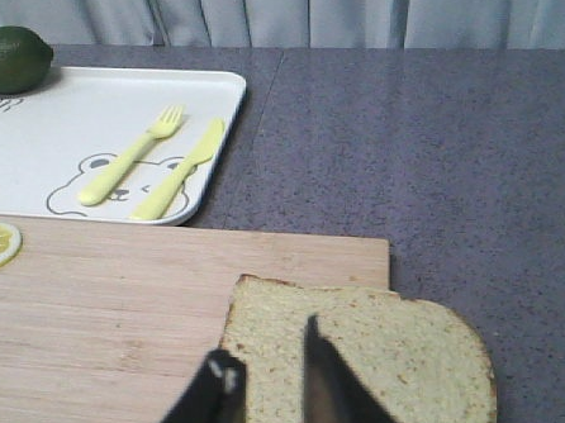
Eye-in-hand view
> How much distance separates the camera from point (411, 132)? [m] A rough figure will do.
0.57
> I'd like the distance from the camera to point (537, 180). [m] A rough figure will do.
0.50
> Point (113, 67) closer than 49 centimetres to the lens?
No
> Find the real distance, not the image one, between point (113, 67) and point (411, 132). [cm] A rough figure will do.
35
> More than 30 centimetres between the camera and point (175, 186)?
Yes
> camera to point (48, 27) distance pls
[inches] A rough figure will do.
31
